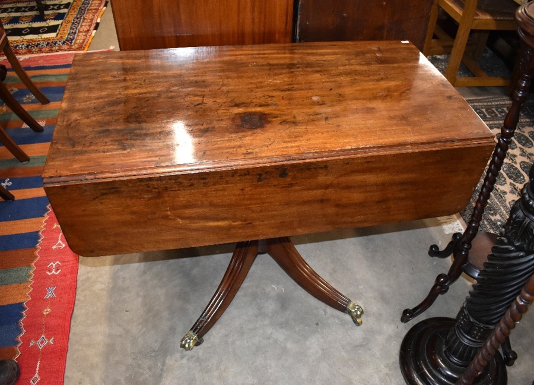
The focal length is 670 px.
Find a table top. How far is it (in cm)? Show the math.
Location: (250, 109)
Endpoints: (57, 123), (460, 98)
Apparent size = sqrt((460 - 57)**2 + (123 - 98)**2) = 404 px
Physical size ~ 105.0 cm
Distance = focal length * physical size / apparent size = 670 * 105.0 / 404 = 174.1 cm
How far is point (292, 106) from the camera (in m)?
1.743
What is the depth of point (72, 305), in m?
2.166
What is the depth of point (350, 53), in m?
1.934
